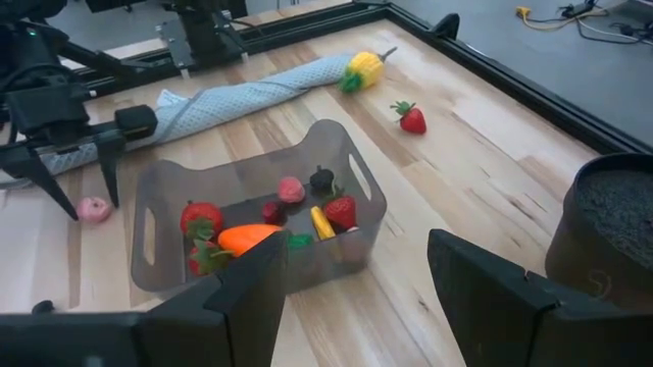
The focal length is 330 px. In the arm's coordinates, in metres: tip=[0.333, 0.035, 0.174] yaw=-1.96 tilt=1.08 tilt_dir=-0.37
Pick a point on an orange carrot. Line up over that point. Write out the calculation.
Orange carrot: at (243, 240)
Going straight down, the gripper lands: below the image
Gap right in the image ≈ -0.091 m
Gap up in the image ≈ 0.103 m
Image right, in the arm's axes = (cos(yaw), sin(yaw)) = (cos(-1.96), sin(-1.96)) = (-0.379, -0.925)
Image up, in the arm's axes = (-sin(yaw), cos(yaw)) = (0.925, -0.379)
Move = gap right * image right + gap up * image up = -0.091 * (-0.379, -0.925) + 0.103 * (0.925, -0.379) = (0.130, 0.045) m
Target = tip + move = (0.333, 0.035) + (0.130, 0.045) = (0.463, 0.080) m
Length of the move = sqrt(0.130^2 + 0.045^2) = 0.138 m
Lined up before the move (within 0.02 m)? 0.138 >= 0.02, so no
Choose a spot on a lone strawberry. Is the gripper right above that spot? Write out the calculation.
Lone strawberry: at (410, 118)
Going straight down, the gripper lands: below the image
Gap right in the image ≈ 0.090 m
Gap up in the image ≈ 0.286 m
Image right, in the arm's axes = (cos(yaw), sin(yaw)) = (cos(-1.96), sin(-1.96)) = (-0.379, -0.925)
Image up, in the arm's axes = (-sin(yaw), cos(yaw)) = (0.925, -0.379)
Move = gap right * image right + gap up * image up = 0.090 * (-0.379, -0.925) + 0.286 * (0.925, -0.379) = (0.230, -0.192) m
Target = tip + move = (0.333, 0.035) + (0.230, -0.192) = (0.563, -0.157) m
Length of the move = sqrt(0.230^2 + (-0.192)^2) = 0.300 m
Lined up (within 0.02 m)? 0.300 >= 0.02, so no
